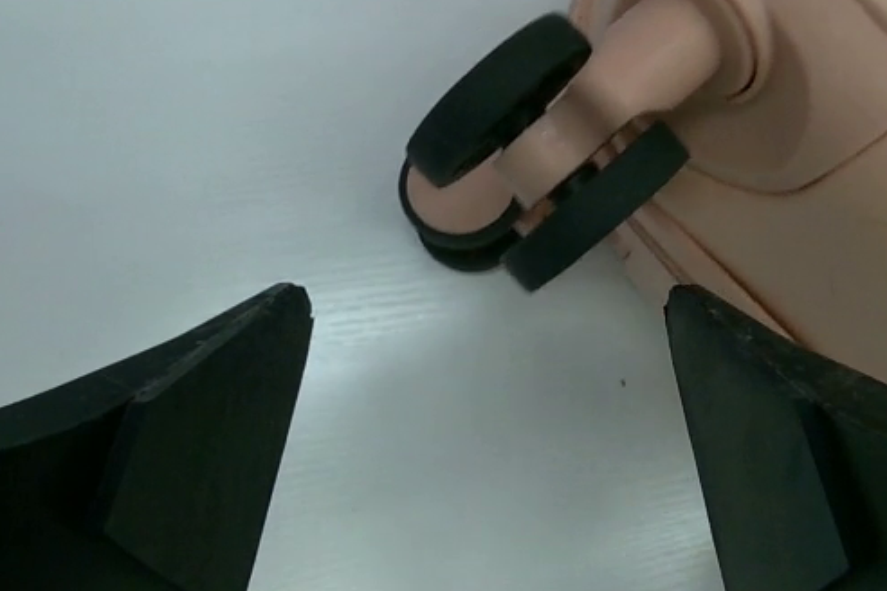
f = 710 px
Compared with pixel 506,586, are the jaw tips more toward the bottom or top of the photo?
Top.
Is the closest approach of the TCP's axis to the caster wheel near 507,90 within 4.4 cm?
Yes.
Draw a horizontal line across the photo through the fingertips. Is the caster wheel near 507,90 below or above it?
Above.
